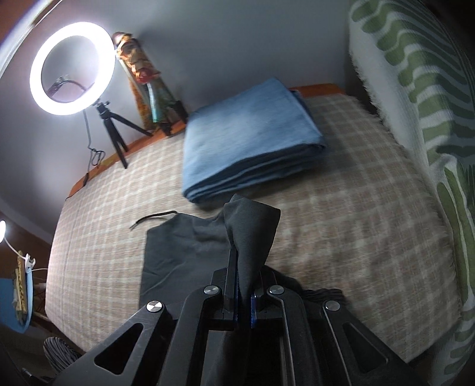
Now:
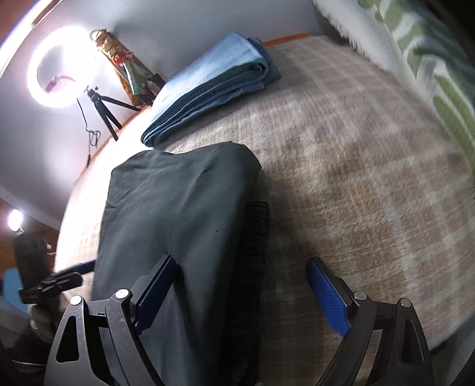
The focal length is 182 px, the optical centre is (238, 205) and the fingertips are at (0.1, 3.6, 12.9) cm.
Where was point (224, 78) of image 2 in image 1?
[287, 152]
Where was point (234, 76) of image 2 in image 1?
[296, 152]
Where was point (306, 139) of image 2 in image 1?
[357, 233]
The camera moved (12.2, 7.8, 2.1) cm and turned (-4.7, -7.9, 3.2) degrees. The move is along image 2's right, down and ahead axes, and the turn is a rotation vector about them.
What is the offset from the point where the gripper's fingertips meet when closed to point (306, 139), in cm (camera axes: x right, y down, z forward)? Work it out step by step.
Match in image 1: (357, 233)
Lens distortion: too large to triangulate
Depth ≈ 16.4 cm
Right of the camera ≈ 6.8 cm
Down from the camera ≈ -6.5 cm
Offset = (right, down, depth) - fingertips = (6.8, -6.5, 16.4) - (0.1, 3.6, 12.9) = (6.7, -10.1, 3.5) cm
Between the fingers? no
